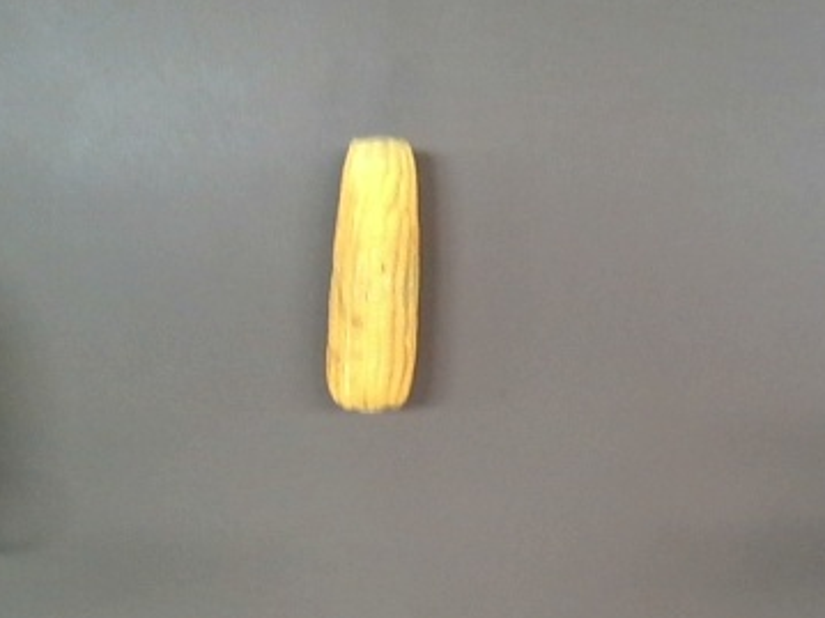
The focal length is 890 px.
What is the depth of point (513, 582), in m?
0.581
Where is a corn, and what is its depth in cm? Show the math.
Location: (375, 235)
Endpoints: (368, 412), (381, 139)
Span in pixels = √((381 − 368)² + (412 − 139)²) = 273 px
True span ≈ 15.4 cm
Depth = focal length × true span / span in pixels = 890 × 15.4 / 273 = 50.2 cm
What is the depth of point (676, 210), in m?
0.535
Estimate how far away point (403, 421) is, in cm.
56.1
